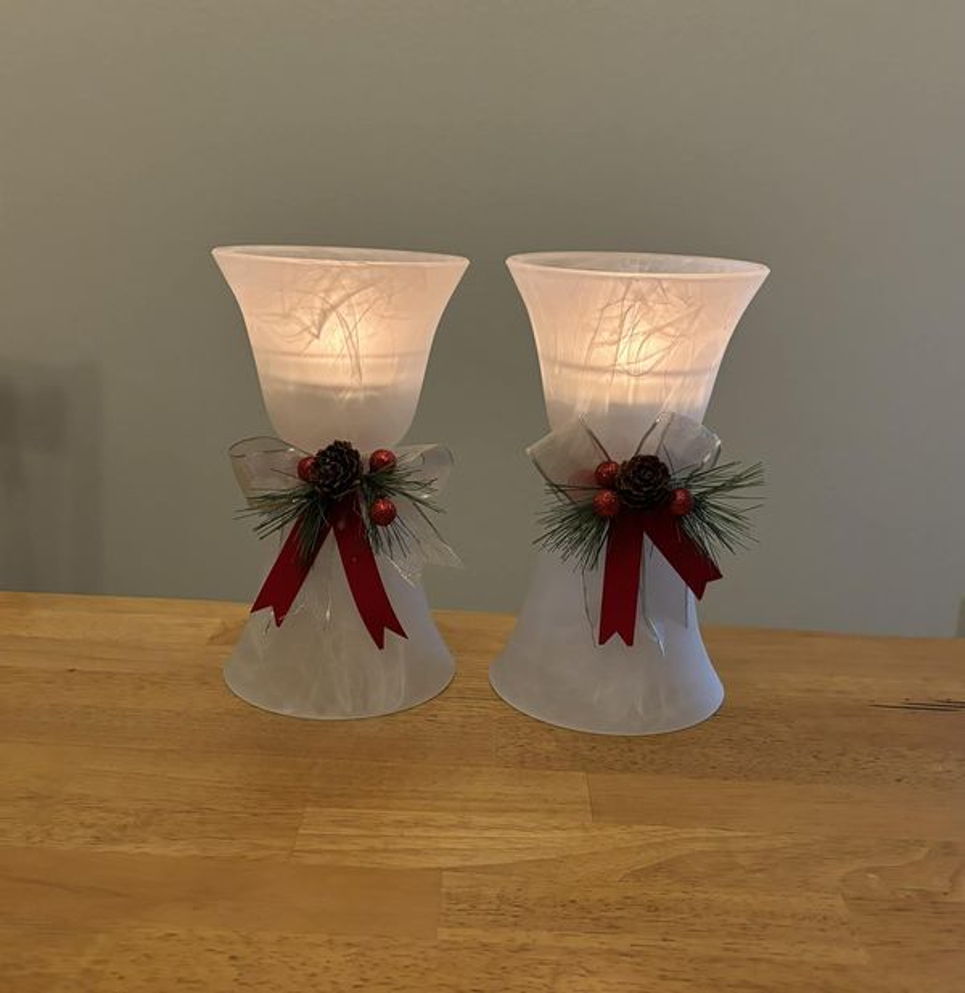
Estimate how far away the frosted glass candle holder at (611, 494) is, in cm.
61.9
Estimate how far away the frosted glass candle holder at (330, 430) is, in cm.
62.0
